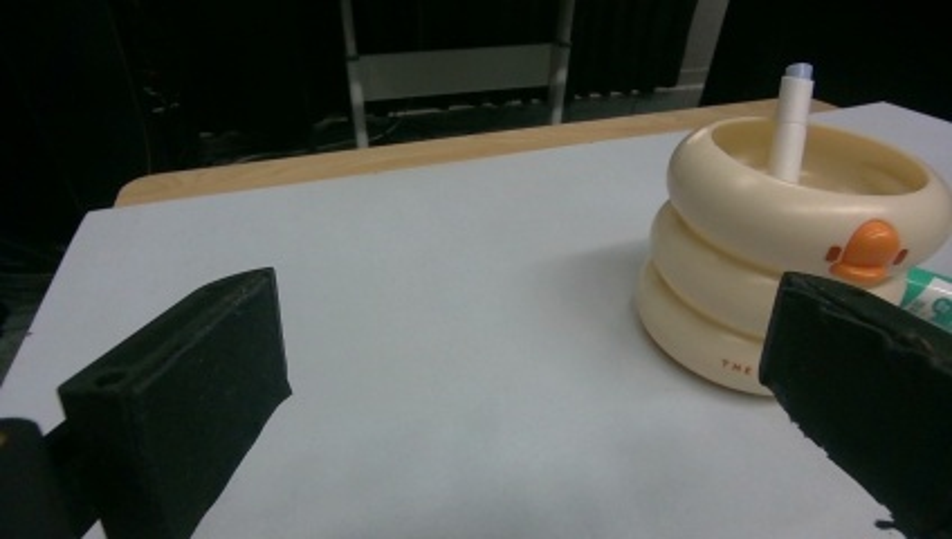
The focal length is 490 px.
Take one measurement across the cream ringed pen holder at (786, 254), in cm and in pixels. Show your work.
Physical span ≈ 12.8 cm
Edges: (675, 361), (861, 136)
Span in pixels = √((861 − 675)² + (361 − 136)²) = 292 px
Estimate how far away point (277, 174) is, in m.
0.424
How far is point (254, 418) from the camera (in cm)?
7.5
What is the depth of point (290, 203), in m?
0.347
